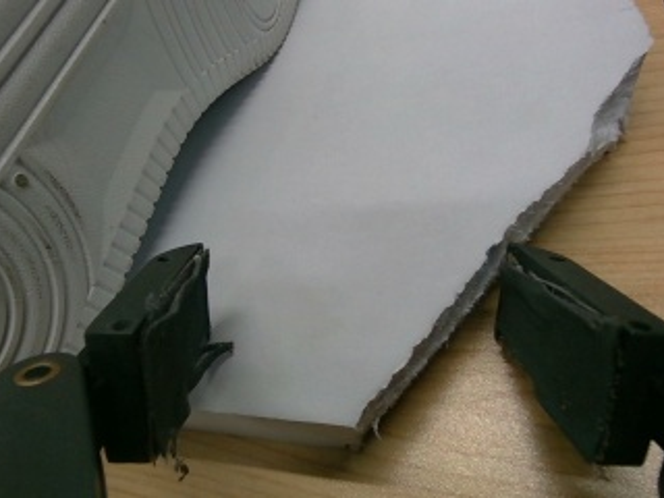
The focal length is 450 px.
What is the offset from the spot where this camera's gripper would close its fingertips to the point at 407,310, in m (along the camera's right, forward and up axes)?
(0.012, -0.015, -0.007)

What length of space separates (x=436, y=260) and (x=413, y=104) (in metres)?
0.058

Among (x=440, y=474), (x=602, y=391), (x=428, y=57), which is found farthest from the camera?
(x=428, y=57)

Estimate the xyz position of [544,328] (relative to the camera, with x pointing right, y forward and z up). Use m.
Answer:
(0.035, 0.076, -0.013)

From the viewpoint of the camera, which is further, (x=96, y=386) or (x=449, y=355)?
(x=449, y=355)

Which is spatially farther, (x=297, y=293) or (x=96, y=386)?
(x=297, y=293)

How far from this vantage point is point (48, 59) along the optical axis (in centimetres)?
9.3

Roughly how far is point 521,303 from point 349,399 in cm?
3.7

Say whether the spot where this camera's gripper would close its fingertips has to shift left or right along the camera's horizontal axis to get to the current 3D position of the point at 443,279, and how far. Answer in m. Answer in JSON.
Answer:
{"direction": "right", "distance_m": 0.020}

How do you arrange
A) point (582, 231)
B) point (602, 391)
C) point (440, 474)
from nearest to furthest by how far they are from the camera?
point (602, 391)
point (440, 474)
point (582, 231)

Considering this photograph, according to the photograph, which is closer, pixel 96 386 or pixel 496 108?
pixel 96 386

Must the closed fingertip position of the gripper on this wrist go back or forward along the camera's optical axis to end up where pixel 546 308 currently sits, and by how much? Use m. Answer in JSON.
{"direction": "back", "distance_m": 0.038}

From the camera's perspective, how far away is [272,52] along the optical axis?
0.586 feet

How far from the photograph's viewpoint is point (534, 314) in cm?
7.8

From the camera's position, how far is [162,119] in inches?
4.93

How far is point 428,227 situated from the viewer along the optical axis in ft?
0.359

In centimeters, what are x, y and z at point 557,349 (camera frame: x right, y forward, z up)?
(3.6, 7.3, -1.6)

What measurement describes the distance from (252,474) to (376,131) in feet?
0.324

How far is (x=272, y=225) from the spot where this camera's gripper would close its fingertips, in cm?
2.7

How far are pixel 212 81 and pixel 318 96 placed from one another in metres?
0.036

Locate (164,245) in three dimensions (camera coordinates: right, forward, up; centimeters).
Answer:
(-4.7, 12.6, 0.1)

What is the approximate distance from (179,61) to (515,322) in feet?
0.374

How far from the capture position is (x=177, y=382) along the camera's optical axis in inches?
3.00

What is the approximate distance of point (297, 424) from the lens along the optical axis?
0.301 ft

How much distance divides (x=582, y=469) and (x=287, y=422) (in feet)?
0.190

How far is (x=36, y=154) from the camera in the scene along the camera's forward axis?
9.1 cm

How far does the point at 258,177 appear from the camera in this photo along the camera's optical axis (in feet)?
0.456
